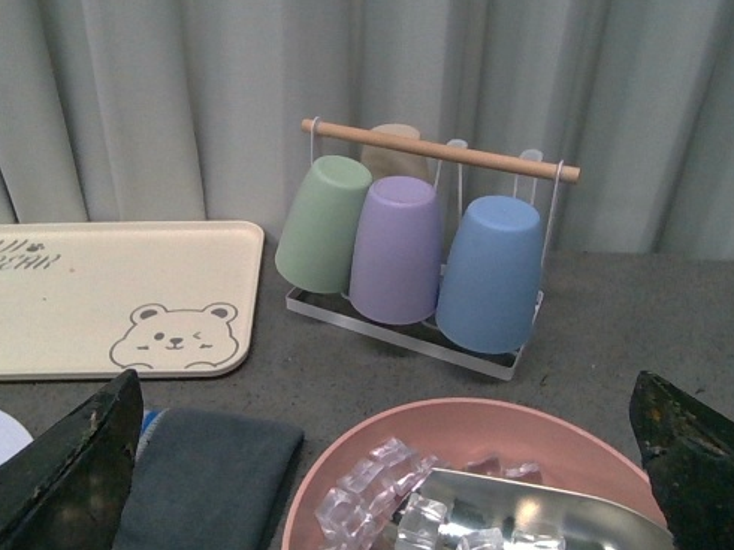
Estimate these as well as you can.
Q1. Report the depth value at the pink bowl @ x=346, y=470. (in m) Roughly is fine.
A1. 0.33 m

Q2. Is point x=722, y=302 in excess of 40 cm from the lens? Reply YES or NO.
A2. YES

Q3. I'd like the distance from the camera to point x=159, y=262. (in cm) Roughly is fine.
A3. 66 cm

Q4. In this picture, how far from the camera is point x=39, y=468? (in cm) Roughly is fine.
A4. 7 cm

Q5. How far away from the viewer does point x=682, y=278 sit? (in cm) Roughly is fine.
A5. 69 cm

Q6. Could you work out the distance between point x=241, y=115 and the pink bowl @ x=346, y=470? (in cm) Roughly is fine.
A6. 44 cm

